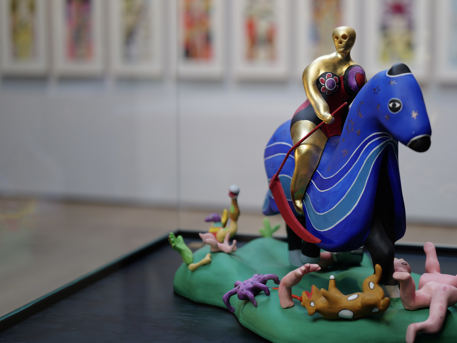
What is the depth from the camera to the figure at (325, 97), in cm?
121.3
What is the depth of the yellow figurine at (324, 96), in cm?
121.3
